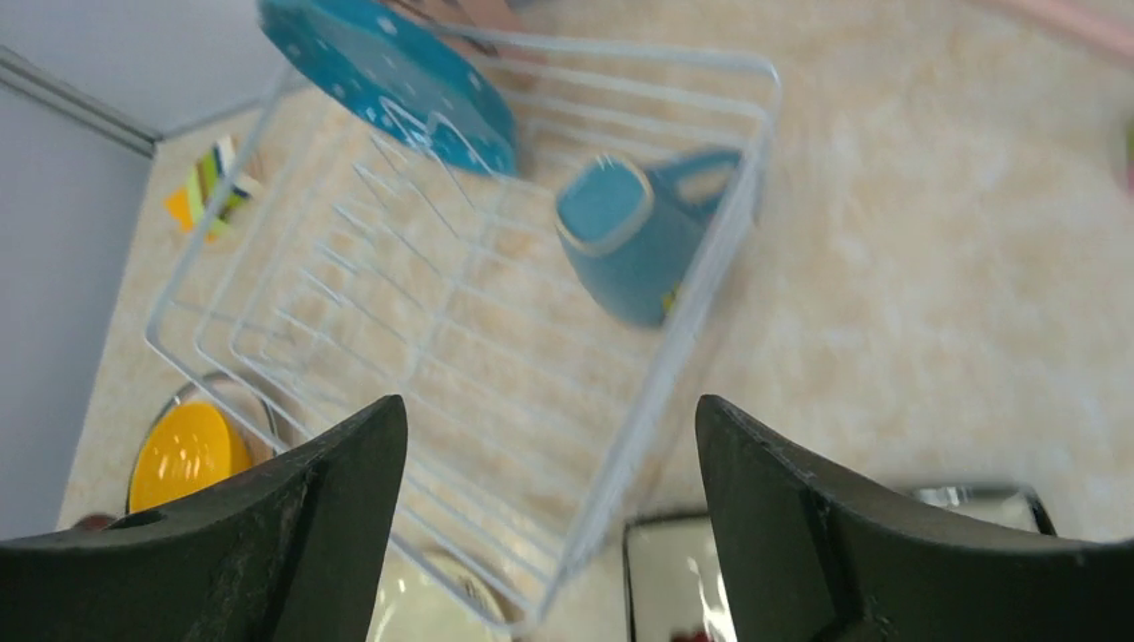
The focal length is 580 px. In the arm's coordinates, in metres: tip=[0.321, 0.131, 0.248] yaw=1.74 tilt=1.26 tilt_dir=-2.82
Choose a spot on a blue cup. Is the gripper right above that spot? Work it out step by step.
Blue cup: pixel (635, 217)
Going straight down, the gripper lands at: (730, 482)
Error right in the picture ≈ -0.008 m
Error up in the picture ≈ 0.113 m
Picture right, in the arm's axes = (cos(yaw), sin(yaw)) = (cos(1.74), sin(1.74)) = (-0.168, 0.986)
Picture up, in the arm's axes = (-sin(yaw), cos(yaw)) = (-0.986, -0.168)
Move = error right · picture right + error up · picture up = -0.008 · (-0.168, 0.986) + 0.113 · (-0.986, -0.168) = (-0.110, -0.027) m
New position = tip + move = (0.321, 0.131) + (-0.110, -0.027) = (0.211, 0.104) m
Distance to move = √((-0.110)² + (-0.027)²) = 0.113 m
Lined up (within 0.02 m)? 0.113 ≥ 0.02, so no
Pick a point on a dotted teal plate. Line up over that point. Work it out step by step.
Dotted teal plate: pixel (407, 67)
Going straight down, the gripper lands at: (730, 482)
Error right in the picture ≈ -0.148 m
Error up in the picture ≈ 0.249 m
Picture right, in the arm's axes = (cos(yaw), sin(yaw)) = (cos(1.74), sin(1.74)) = (-0.168, 0.986)
Picture up, in the arm's axes = (-sin(yaw), cos(yaw)) = (-0.986, -0.168)
Move = error right · picture right + error up · picture up = -0.148 · (-0.168, 0.986) + 0.249 · (-0.986, -0.168) = (-0.221, -0.188) m
New position = tip + move = (0.321, 0.131) + (-0.221, -0.188) = (0.100, -0.057) m
Distance to move = √((-0.221)² + (-0.188)²) = 0.290 m
Lined up already (within 0.02 m)? 0.290 ≥ 0.02, so no
